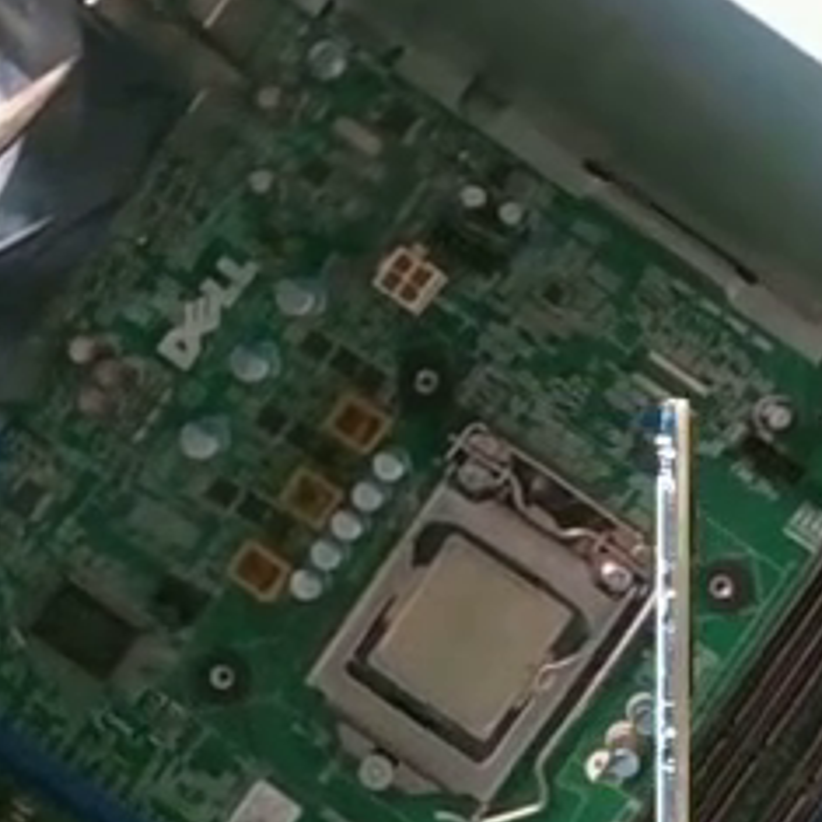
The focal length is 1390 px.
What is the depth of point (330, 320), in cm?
29.3
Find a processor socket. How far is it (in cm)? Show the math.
Location: (505, 599)
Edge pixels: (399, 756), (575, 491)
Span in pixels = sqrt((575 - 399)**2 + (756 - 491)**2) = 318 px
Physical span ~ 6.6 cm
Distance from the camera = focal length * physical span / span in pixels = 1390 * 6.6 / 318 = 28.8 cm
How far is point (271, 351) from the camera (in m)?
0.292
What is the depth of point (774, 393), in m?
0.294
